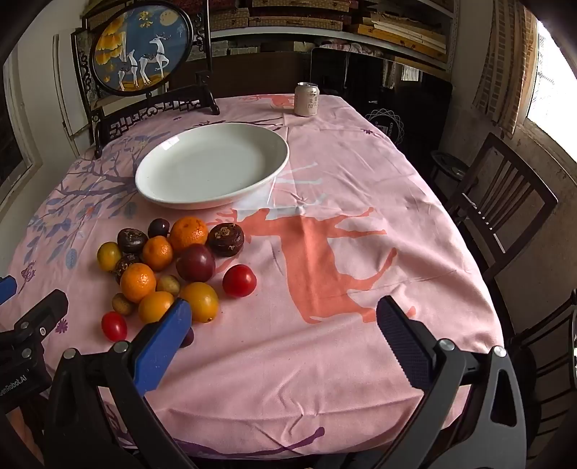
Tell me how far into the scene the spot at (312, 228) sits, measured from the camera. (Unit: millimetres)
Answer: Close to 262 millimetres.
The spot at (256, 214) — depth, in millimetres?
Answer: Roughly 280 millimetres.
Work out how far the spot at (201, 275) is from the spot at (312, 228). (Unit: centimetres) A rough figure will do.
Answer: About 14 centimetres, straight-line.
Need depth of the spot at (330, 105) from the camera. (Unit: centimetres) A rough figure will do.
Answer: About 59 centimetres.
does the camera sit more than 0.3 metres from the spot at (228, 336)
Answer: nope
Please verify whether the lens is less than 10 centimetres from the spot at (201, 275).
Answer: nope
